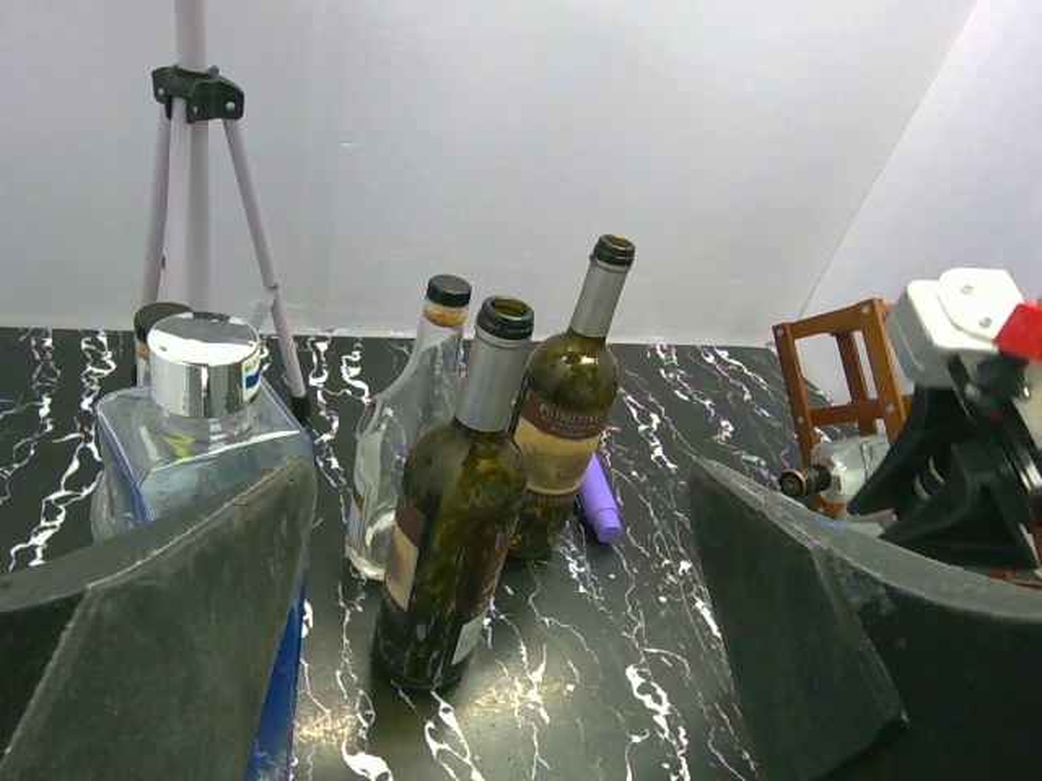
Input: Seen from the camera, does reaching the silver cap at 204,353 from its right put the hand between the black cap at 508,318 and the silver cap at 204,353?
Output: yes
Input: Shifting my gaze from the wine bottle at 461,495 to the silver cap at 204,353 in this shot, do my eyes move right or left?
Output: left
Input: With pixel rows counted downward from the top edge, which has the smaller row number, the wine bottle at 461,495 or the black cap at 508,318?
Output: the black cap
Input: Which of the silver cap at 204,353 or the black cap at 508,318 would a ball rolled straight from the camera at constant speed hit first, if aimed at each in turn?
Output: the silver cap
